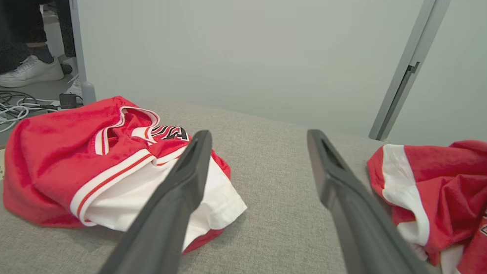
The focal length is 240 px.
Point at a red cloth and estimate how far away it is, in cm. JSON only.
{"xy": [69, 145], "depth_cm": 27.0}
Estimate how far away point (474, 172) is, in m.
0.253
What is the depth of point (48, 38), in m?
1.338
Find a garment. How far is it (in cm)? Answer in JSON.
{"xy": [482, 209], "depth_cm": 23.8}
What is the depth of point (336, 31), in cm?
66.6
